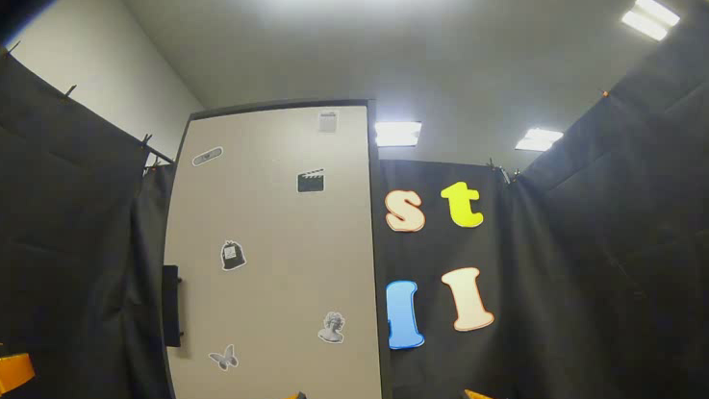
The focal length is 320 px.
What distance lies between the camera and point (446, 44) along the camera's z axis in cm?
204.3

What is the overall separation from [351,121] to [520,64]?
227.7cm

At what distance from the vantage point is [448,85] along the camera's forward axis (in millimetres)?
2473

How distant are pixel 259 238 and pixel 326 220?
12.3 centimetres

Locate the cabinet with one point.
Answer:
(284,300)

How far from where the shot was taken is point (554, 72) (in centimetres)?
203.6

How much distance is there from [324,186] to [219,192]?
7.80 inches

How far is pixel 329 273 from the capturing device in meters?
0.490

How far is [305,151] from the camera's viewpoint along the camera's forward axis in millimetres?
587

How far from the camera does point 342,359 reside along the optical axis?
429 millimetres

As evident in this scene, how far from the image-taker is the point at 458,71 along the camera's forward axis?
7.541ft

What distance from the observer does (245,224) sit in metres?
0.520

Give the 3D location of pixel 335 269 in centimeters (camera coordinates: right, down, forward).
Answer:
(-3.3, 13.0, 49.3)

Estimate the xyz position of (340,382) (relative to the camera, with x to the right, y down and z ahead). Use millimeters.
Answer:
(-30, 328, 411)
